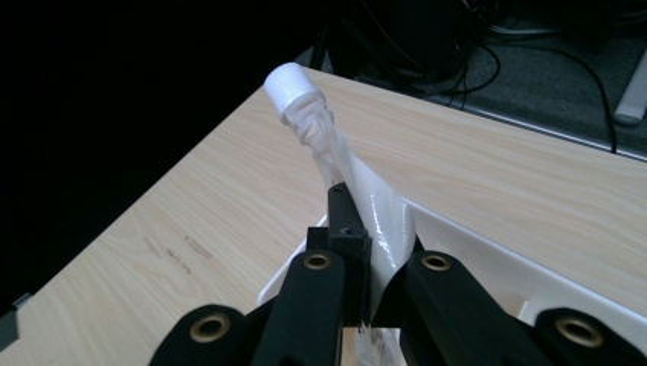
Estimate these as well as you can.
**Tell me the distance between the camera and the point at (543, 154).
(A) 0.34 metres (B) 0.22 metres**
A

**How much distance lies between the point at (543, 154) and the point at (550, 96), point to point?
(A) 1.88 metres (B) 1.14 metres (C) 3.11 metres**
B

**does the point at (165, 189) sit closer to the lens than the point at (214, 278) does
(A) Yes (B) No**
B

**What distance separates the point at (473, 95) from the camera?
(A) 2.78 metres (B) 1.35 metres (C) 0.65 metres**
B

**Depth of the point at (550, 96) from the viewer?
(A) 0.63 metres (B) 0.32 metres (C) 2.47 metres (D) 1.24 metres**
D

**What depth does the camera see the point at (496, 69) at?
(A) 2.38 metres (B) 1.40 metres**
B

**Estimate how far from the lens the point at (406, 67) is.
(A) 2.79 metres (B) 10.46 metres (C) 1.44 metres (D) 5.40 metres**
C

